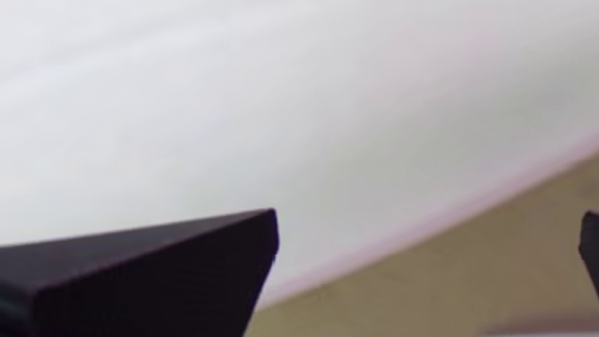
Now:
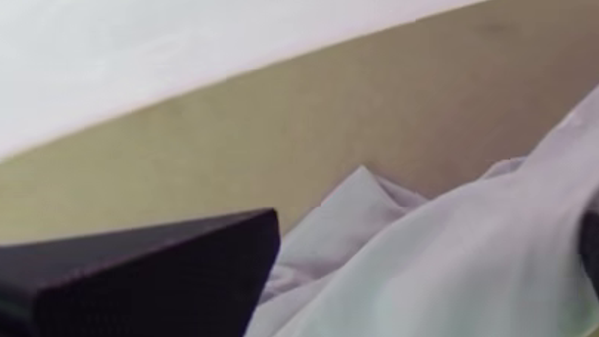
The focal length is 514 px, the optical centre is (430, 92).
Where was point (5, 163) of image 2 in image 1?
out of view
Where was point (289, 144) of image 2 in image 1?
[447, 316]
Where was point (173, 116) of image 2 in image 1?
[337, 298]
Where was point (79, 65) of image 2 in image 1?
hidden
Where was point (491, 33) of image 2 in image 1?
[591, 193]
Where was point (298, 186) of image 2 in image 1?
out of view
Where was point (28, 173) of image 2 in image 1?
out of view
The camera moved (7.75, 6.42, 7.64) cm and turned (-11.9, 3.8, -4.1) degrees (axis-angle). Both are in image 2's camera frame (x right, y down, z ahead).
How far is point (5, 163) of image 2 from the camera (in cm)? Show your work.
Match in image 1: out of view, so can't triangulate
Depth ≈ 29.0 cm
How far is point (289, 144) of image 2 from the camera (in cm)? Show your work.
Match in image 1: (447, 316)
Lens distortion: too large to triangulate
Depth ≈ 35.8 cm
